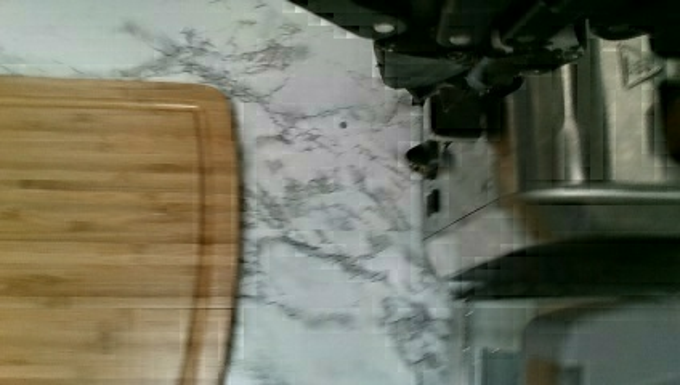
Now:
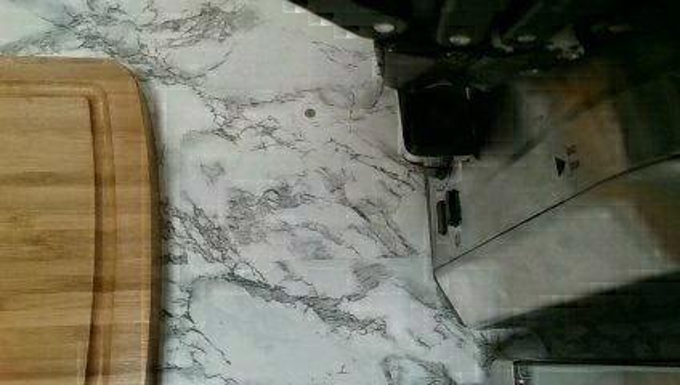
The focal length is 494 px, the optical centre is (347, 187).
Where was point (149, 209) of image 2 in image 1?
[236, 191]
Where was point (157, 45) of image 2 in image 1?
[237, 72]
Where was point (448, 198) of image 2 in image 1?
[433, 193]
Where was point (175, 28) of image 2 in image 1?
[250, 58]
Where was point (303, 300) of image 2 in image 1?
[333, 257]
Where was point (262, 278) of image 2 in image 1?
[305, 240]
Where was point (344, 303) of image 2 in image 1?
[360, 260]
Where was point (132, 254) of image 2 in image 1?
[225, 220]
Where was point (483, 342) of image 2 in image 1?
[452, 291]
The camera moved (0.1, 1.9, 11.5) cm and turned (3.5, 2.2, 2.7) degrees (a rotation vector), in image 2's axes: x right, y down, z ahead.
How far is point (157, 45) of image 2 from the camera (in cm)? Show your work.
In image 1: (237, 72)
Lens distortion: small
Without the rotation = (237, 72) rotated by (-3.5, -2.2, -2.7) degrees = (214, 108)
Shift in y = 108 - 45 = 63 px
Pixels from centre = 108 - 187 = -79 px
Depth = (focal length · move down - pixels from centre · move ahead) / shift = (494 · 1.9 - (-79) · 11.5) / 63 = (938.6 - (-908.5)) / 63 = 1847.1 / 63 = 29.3 cm
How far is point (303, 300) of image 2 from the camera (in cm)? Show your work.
In image 1: (333, 257)
Lens distortion: small
Without the rotation = (333, 257) rotated by (-3.5, -2.2, -2.7) degrees = (318, 289)
Shift in x = 318 - 303 = 15 px
Pixels from centre = 318 - 347 = -29 px
Depth = (focal length · move right - pixels from centre · move ahead) / shift = (494 · 0.1 - (-29) · 11.5) / 15 = (49.4 - (-333.5)) / 15 = 382.9 / 15 = 25.5 cm
